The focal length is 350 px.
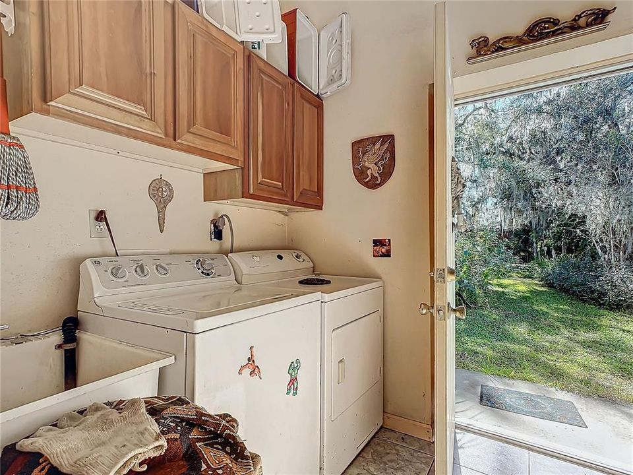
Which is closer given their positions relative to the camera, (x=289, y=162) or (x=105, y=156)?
(x=105, y=156)

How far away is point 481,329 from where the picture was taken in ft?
6.67

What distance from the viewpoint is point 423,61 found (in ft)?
6.57

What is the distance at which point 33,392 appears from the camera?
1186 millimetres

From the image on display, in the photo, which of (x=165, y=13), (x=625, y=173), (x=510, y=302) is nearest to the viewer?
(x=165, y=13)

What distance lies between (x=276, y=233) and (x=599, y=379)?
197 centimetres

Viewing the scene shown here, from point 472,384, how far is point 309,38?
2375 millimetres

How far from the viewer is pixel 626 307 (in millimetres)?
1632

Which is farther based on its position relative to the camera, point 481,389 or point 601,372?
point 481,389

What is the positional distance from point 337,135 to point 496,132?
3.11ft

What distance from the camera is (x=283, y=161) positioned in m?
1.97

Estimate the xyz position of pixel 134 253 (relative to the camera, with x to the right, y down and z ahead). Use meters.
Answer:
(-0.84, 0.07, 1.60)

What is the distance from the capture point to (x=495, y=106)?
197cm

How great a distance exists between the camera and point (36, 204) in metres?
1.04

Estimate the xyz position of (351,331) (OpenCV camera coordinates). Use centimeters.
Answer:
(18, 47, 175)

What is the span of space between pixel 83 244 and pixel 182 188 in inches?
21.7

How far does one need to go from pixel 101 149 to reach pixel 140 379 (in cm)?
102

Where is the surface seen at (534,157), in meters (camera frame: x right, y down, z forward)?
(1.17, -0.43, 1.86)

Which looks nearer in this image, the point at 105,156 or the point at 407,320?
the point at 105,156

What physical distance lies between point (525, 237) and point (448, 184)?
2.61ft

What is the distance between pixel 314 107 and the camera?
227 centimetres

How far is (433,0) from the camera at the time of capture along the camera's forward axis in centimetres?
197

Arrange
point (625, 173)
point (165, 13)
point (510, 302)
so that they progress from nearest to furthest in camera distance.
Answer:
point (165, 13) → point (625, 173) → point (510, 302)
